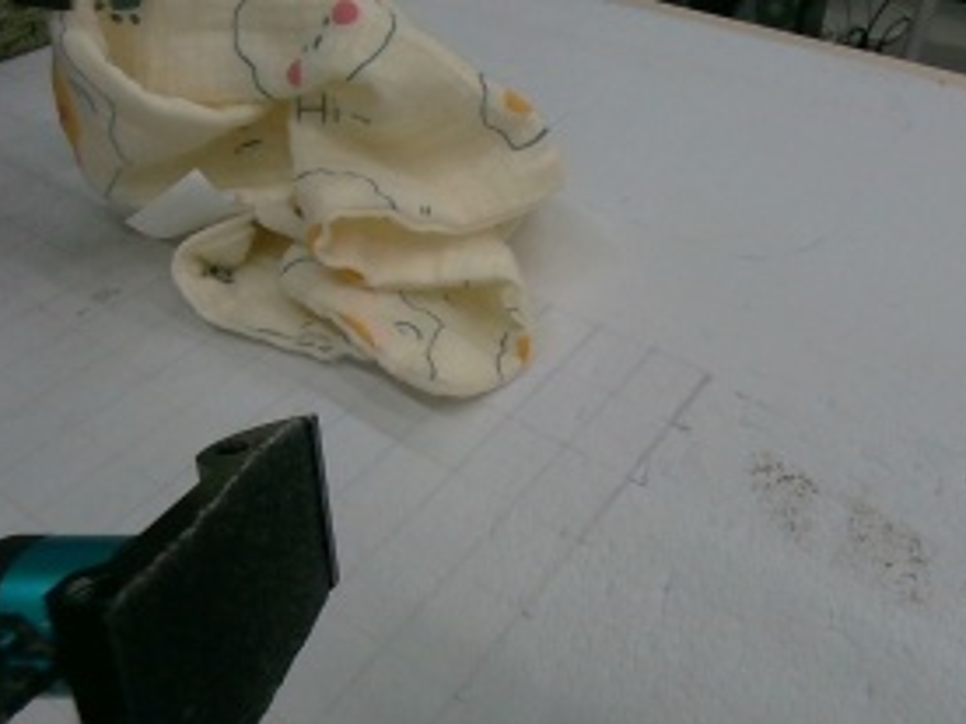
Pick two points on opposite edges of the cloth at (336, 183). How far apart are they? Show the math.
True span ≈ 14.3 cm
Edge pixels: (69, 134), (520, 217)
Apparent span = √((520 - 69)² + (217 - 134)²) = 459 px
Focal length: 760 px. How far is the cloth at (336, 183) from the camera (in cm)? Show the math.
Depth = focal length · true span / apparent span = 760 · 14.3 / 459 = 23.7 cm
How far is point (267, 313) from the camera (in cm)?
24.4
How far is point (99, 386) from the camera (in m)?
0.22
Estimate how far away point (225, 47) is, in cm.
22.3
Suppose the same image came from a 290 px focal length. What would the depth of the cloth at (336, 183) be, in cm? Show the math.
Depth = focal length · true span / apparent span = 290 · 14.3 / 459 = 9.0 cm
